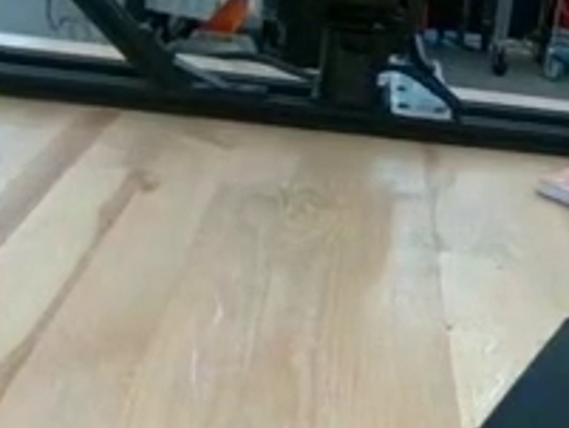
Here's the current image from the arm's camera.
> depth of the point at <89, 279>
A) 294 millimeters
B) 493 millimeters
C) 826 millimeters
B
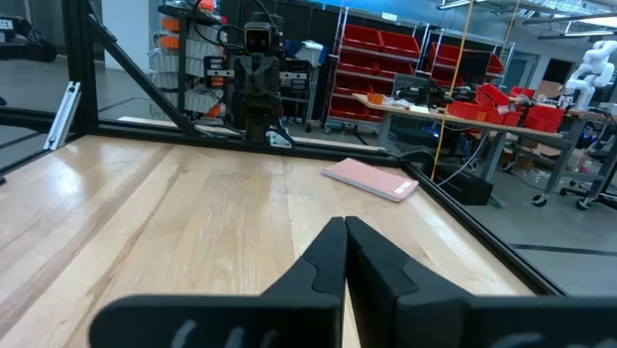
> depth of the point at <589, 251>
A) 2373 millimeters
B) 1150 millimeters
A
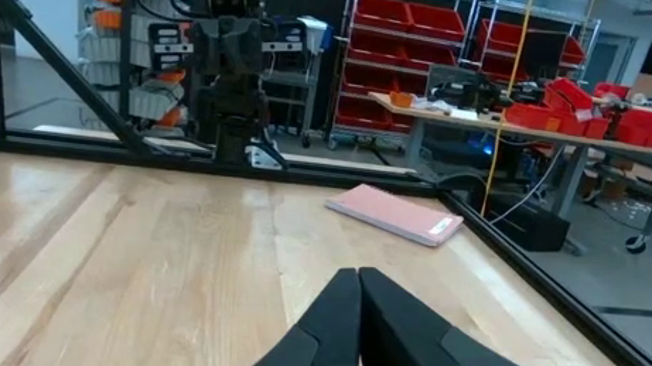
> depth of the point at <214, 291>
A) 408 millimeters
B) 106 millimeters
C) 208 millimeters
A
